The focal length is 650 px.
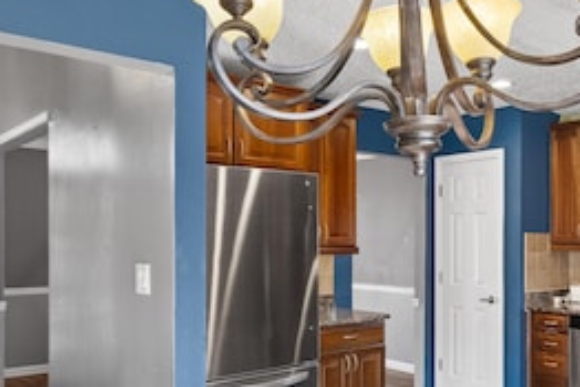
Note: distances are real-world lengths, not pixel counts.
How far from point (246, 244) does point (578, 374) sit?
2.61m

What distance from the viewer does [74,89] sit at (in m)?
3.59

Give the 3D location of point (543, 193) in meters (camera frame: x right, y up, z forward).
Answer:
(2.04, 0.01, 4.96)

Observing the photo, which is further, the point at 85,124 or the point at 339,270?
the point at 339,270

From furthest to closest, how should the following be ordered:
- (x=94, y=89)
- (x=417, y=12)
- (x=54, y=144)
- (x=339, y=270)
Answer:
1. (x=339, y=270)
2. (x=54, y=144)
3. (x=94, y=89)
4. (x=417, y=12)

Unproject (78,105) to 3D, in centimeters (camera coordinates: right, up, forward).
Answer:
(-99, 41, 352)

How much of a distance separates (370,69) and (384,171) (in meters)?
3.40

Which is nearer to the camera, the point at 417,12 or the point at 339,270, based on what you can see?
the point at 417,12

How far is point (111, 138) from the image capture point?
10.1 feet

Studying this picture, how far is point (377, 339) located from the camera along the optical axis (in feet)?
14.2

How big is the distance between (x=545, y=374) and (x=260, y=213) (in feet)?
8.55

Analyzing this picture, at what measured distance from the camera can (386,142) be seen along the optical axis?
5.23 m

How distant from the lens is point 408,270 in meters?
6.91

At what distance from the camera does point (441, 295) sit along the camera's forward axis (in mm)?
5315

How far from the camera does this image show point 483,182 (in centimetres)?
505

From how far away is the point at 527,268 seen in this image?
15.7ft

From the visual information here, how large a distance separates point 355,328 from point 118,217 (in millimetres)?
1847

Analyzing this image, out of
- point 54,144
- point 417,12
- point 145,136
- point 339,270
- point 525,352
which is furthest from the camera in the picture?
point 339,270

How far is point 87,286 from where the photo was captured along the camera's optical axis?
3.36 m

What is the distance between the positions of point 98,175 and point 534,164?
3257mm

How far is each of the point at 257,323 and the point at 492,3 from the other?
2.36 metres

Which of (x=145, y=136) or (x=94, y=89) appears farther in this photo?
(x=94, y=89)

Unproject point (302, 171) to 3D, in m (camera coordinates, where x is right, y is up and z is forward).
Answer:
(0.10, 0.12, 3.99)
